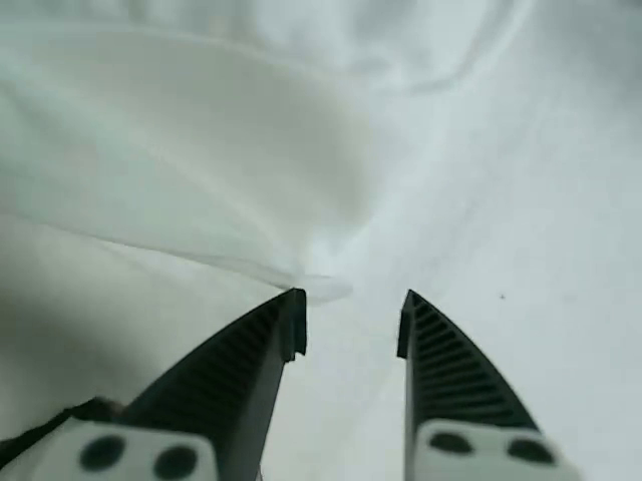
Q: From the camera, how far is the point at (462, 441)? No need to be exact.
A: 0.08 metres
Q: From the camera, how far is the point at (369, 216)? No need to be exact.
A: 0.16 metres
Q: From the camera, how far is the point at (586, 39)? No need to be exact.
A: 0.13 metres
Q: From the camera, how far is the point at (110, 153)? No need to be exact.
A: 0.15 metres
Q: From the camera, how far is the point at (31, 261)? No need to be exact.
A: 0.16 metres
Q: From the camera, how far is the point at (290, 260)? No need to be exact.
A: 0.16 metres
